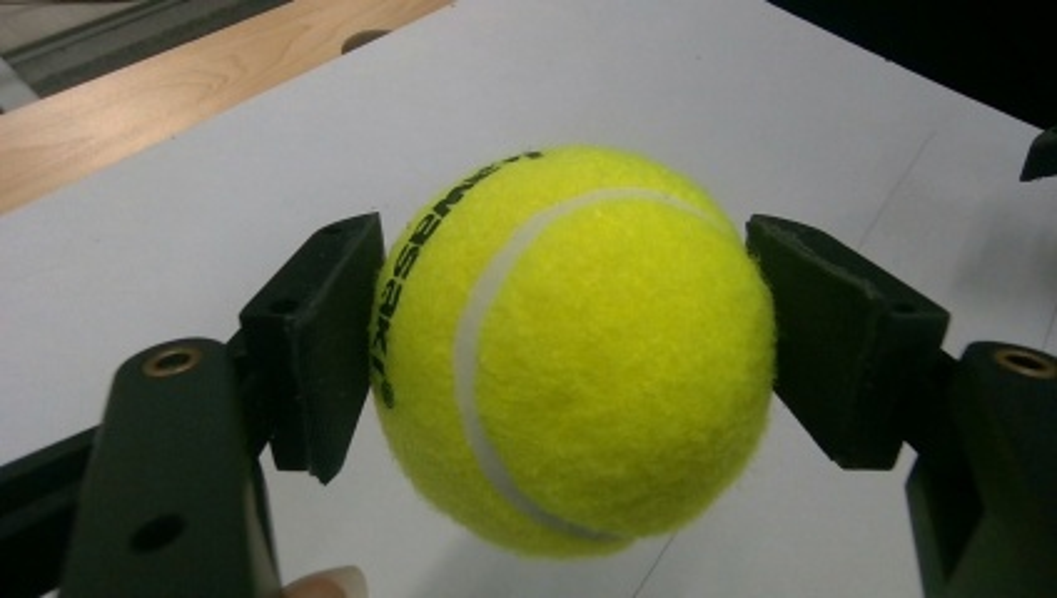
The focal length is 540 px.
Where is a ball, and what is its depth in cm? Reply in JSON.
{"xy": [574, 347], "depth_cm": 5.8}
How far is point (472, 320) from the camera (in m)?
0.060
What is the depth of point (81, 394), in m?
0.200
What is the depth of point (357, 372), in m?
0.090
